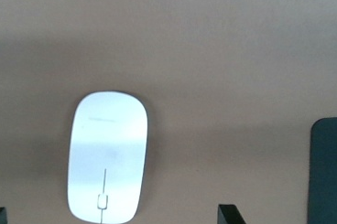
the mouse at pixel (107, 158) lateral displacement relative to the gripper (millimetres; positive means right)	-13
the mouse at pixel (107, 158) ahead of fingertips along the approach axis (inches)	4.7
